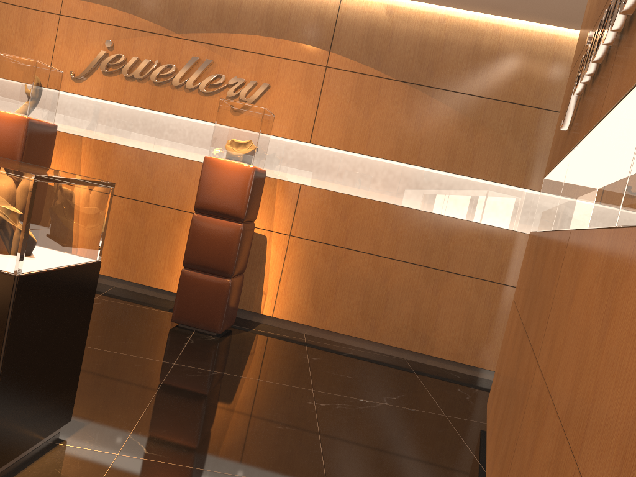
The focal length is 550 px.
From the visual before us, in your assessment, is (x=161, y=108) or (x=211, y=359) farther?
(x=161, y=108)

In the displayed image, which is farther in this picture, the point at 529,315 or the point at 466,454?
the point at 466,454

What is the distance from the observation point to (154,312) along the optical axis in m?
5.08

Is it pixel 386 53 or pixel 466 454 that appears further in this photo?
pixel 386 53

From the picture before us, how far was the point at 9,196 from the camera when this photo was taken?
6.55 ft

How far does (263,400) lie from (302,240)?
212cm

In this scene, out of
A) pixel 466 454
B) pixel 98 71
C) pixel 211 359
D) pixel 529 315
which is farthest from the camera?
pixel 98 71

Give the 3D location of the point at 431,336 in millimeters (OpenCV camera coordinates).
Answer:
(1091, 942, 5304)

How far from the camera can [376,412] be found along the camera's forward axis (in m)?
3.81

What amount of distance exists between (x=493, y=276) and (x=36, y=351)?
4084 mm

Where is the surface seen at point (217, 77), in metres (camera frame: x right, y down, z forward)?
(-0.99, -1.59, 5.42)

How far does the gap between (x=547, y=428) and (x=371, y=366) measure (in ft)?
11.1

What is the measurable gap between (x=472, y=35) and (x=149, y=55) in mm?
3141

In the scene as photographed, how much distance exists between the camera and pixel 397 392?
4338mm

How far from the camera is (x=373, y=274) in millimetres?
5340

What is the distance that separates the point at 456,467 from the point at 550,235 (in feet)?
4.87

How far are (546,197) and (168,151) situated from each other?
3633mm

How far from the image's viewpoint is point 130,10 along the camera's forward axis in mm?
5498

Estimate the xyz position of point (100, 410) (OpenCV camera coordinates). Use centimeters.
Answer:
(-116, 92, 295)

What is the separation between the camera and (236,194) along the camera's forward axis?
462 cm

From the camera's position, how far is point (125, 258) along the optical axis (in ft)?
18.5

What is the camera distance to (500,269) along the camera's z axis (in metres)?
5.19

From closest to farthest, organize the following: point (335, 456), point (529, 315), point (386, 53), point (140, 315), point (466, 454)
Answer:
point (529, 315) → point (335, 456) → point (466, 454) → point (140, 315) → point (386, 53)
